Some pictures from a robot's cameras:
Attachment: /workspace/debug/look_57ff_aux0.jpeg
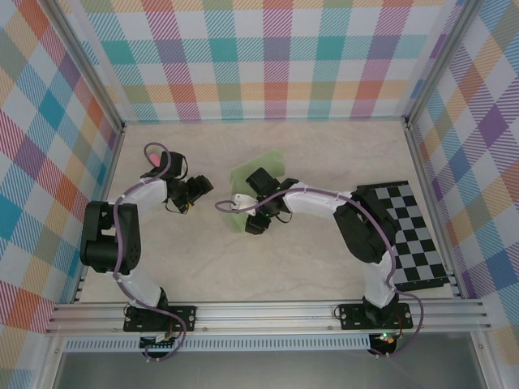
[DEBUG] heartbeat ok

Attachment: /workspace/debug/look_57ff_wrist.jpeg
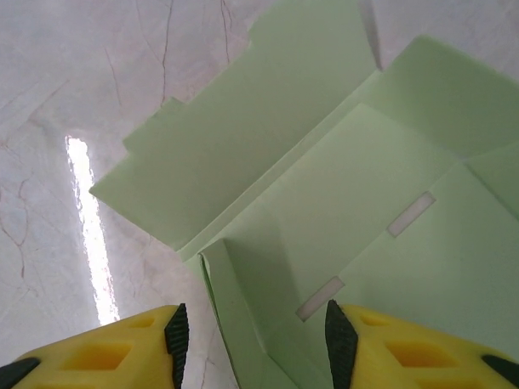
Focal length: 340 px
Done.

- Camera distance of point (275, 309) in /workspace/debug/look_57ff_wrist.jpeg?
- 4.7 in
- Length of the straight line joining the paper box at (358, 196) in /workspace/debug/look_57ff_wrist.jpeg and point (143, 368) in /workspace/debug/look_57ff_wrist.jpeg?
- 3.6 in
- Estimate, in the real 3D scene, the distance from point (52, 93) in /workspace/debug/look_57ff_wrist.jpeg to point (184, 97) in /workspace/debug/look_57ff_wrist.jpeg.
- 2.0 in
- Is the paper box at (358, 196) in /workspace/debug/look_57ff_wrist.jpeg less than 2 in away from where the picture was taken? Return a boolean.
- False
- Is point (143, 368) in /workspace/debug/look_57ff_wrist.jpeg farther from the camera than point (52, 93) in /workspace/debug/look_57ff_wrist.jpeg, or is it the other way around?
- Point (52, 93) in /workspace/debug/look_57ff_wrist.jpeg
